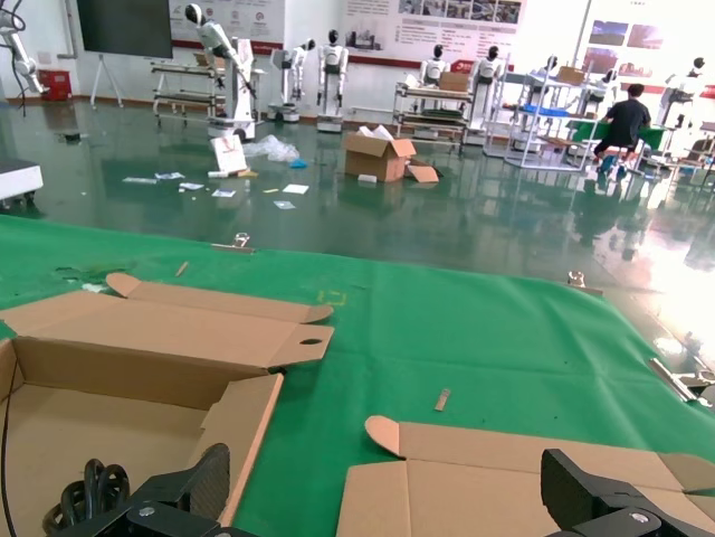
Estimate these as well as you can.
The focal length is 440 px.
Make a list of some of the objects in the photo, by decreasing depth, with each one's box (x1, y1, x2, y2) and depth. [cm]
1. metal workbench: [393, 83, 474, 153], 613.9 cm
2. white humanoid robot: [268, 39, 315, 123], 610.6 cm
3. white humanoid robot: [317, 29, 349, 133], 599.5 cm
4. red box: [38, 69, 72, 101], 588.0 cm
5. white humanoid robot: [419, 45, 450, 87], 583.2 cm
6. black display screen: [77, 0, 172, 58], 579.2 cm
7. white humanoid robot: [469, 46, 502, 131], 541.7 cm
8. white humanoid robot: [184, 3, 256, 141], 525.3 cm
9. white humanoid robot: [657, 57, 705, 129], 489.9 cm
10. clear plastic bag: [244, 135, 299, 162], 472.4 cm
11. open brown cardboard box: [344, 133, 417, 182], 412.4 cm
12. white humanoid robot: [0, 11, 47, 209], 264.7 cm
13. open brown cardboard box: [0, 274, 333, 537], 40.3 cm
14. cardboard box on floor: [337, 416, 715, 537], 34.8 cm

